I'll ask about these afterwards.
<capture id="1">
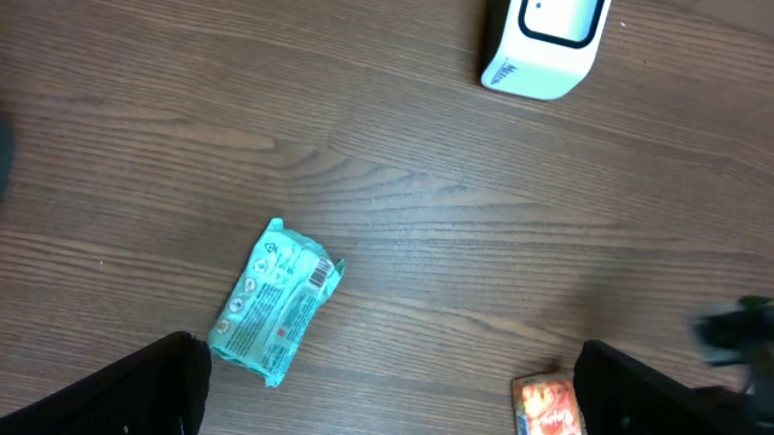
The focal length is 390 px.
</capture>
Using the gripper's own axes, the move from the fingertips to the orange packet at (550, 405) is 6 in right, 10 in down and 7 in forward.
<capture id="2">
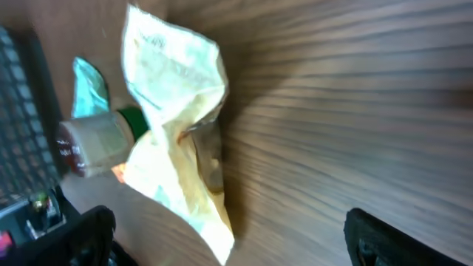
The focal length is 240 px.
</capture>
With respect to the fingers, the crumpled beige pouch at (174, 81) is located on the left.
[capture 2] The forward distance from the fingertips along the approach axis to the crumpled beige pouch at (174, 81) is 3 in.
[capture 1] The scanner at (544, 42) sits 13 in from the gripper's fingertips.
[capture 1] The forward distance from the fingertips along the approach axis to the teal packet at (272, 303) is 8 in.
